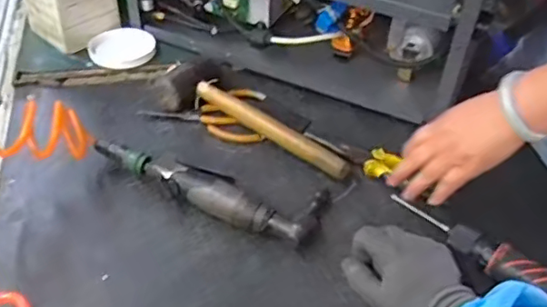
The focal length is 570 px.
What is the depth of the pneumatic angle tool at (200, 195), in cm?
68.5
